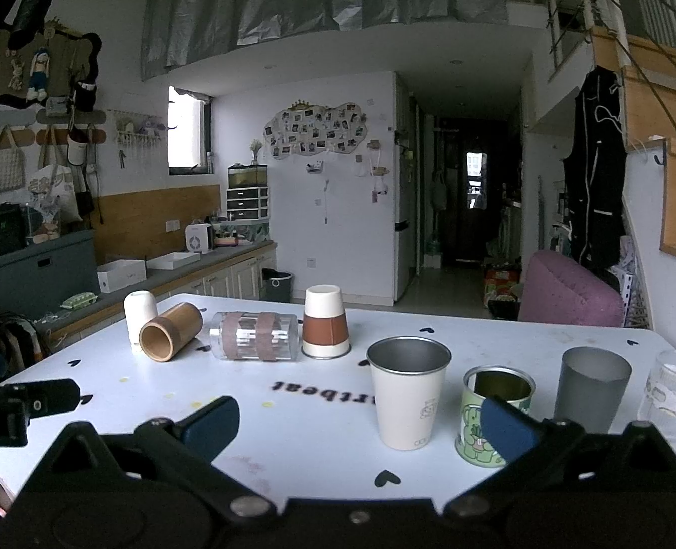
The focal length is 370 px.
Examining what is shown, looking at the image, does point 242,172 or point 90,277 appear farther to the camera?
point 242,172

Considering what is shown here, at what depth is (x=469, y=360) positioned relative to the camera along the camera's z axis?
544 millimetres

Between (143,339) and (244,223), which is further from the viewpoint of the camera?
(244,223)

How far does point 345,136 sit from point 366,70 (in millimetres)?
586

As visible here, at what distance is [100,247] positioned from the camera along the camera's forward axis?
7.028 ft

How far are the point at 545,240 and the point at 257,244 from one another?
227.6 cm

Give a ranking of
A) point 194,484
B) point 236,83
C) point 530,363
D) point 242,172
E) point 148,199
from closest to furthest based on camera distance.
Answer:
1. point 194,484
2. point 530,363
3. point 148,199
4. point 236,83
5. point 242,172

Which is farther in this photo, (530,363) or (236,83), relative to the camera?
(236,83)

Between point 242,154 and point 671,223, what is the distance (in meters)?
3.28

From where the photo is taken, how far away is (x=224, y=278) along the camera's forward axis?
263.8 cm

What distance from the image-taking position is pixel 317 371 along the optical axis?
53.4 cm

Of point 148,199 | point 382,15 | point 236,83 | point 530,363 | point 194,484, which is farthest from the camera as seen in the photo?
point 236,83

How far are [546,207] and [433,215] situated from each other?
194.6 cm

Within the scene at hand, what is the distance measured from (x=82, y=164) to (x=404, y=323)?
7.514 ft

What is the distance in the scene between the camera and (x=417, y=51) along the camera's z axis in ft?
7.14

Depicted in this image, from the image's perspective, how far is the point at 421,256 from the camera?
4150 mm

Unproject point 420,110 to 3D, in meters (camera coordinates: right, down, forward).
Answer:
(0.922, -1.912, 3.963)

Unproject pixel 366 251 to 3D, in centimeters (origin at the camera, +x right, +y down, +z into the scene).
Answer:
(23.5, -19.4, 309.1)

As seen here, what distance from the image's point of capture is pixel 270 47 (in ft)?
6.89

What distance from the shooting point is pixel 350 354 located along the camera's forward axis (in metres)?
0.59

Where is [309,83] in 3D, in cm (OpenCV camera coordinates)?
(-26.7, -165.6, 292.6)

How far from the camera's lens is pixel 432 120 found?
162.75 inches

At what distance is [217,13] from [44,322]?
211.0cm
